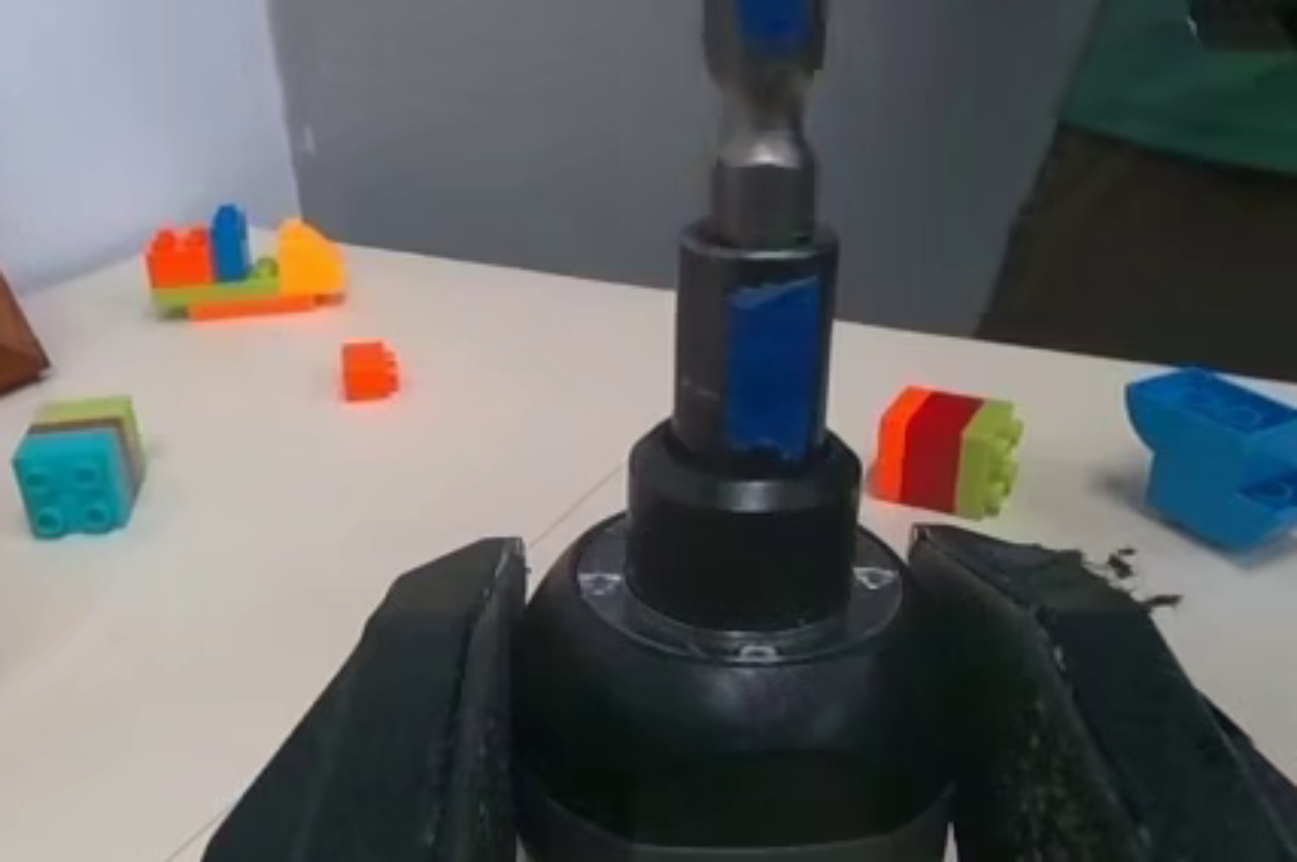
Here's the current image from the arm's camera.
Compared to 6.4 centimetres, is the blue brick at <77, 487> wider? (Y/N)
N
What's the camera depth reading for the blue brick at <77, 487>? Tell me briefly.
Close to 40.5 centimetres.
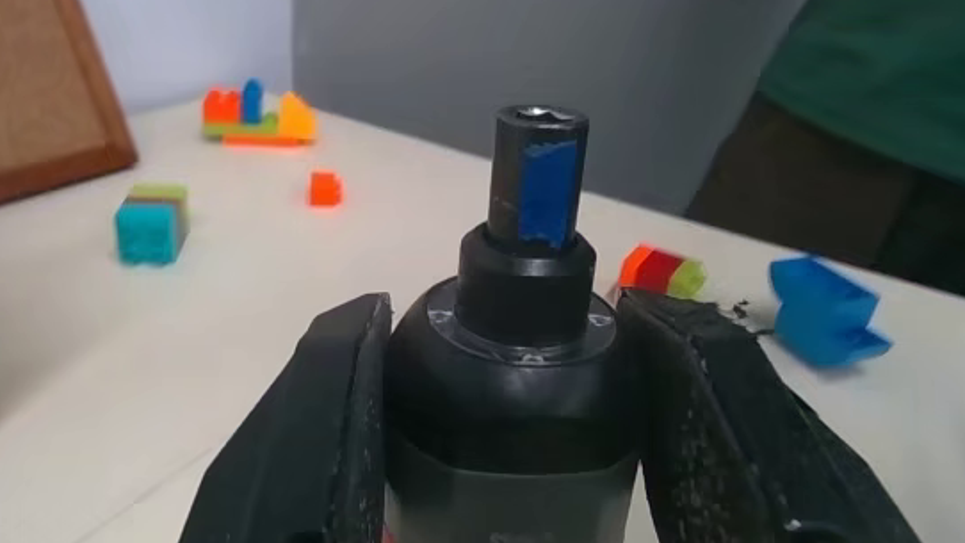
What's the camera depth reading for the blue brick at <148, 228>? Tell me briefly.
Close to 40.3 centimetres.
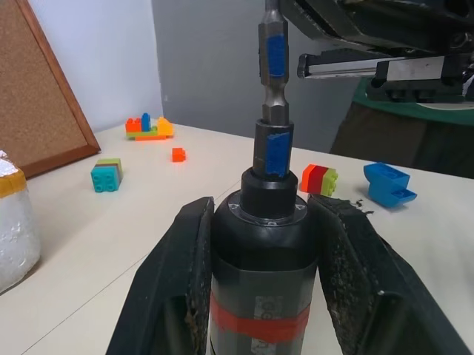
What's the camera depth reading for the blue brick at <106, 179>? Tell me briefly.
Close to 40.4 centimetres.
